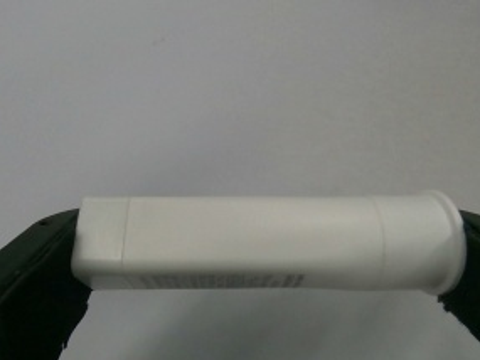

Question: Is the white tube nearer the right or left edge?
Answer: left

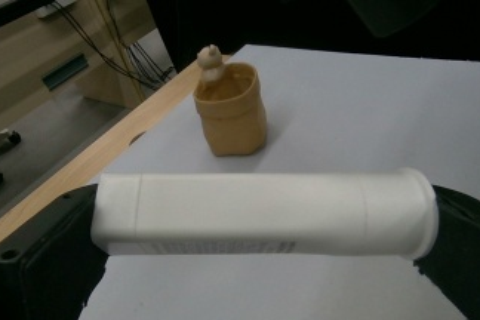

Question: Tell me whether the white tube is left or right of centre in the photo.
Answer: right

